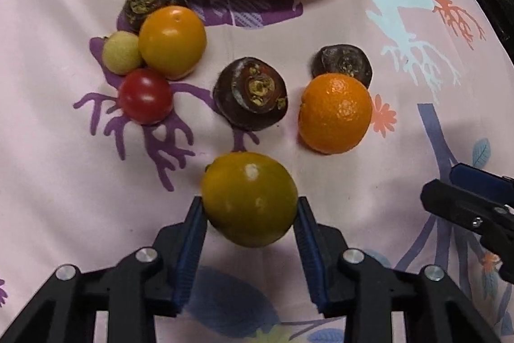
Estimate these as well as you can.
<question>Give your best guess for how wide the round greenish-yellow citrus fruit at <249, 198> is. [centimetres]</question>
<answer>Roughly 3.8 centimetres</answer>
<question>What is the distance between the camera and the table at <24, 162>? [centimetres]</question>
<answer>Roughly 12.8 centimetres</answer>
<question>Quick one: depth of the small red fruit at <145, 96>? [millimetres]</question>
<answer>Roughly 137 millimetres</answer>
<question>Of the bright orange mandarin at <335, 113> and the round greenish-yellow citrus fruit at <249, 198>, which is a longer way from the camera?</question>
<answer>The bright orange mandarin</answer>
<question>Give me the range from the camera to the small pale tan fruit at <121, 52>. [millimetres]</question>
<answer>Roughly 141 millimetres</answer>
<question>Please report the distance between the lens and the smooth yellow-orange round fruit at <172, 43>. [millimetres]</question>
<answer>Roughly 137 millimetres</answer>
